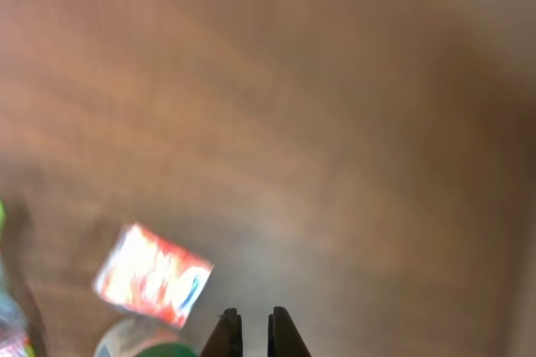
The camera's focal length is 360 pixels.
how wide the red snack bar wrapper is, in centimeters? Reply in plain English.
The red snack bar wrapper is roughly 7.5 centimeters across.
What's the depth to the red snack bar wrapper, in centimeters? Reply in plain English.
From the lens, the red snack bar wrapper is about 26.8 centimeters away.
